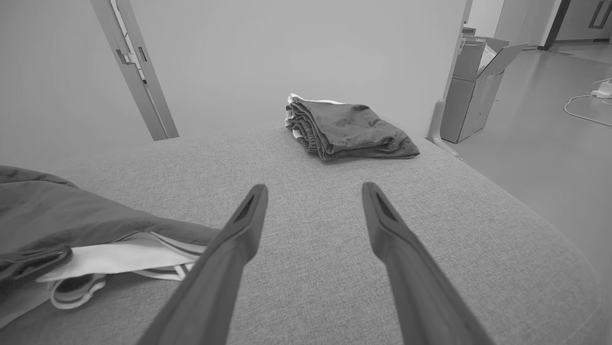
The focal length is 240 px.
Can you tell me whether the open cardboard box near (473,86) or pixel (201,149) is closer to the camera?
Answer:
That's pixel (201,149).
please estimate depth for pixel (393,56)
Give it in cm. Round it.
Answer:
77 centimeters, roughly.
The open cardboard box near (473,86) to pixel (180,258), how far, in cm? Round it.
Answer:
~118 centimeters
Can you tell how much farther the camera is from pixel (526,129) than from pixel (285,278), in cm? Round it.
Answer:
That's about 109 centimeters.
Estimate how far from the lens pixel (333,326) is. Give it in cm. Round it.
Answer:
The depth is 17 centimeters.
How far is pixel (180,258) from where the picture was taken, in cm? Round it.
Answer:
Roughly 20 centimeters.
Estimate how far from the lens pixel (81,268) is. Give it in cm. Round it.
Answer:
Pixel (81,268) sits about 17 centimeters away.
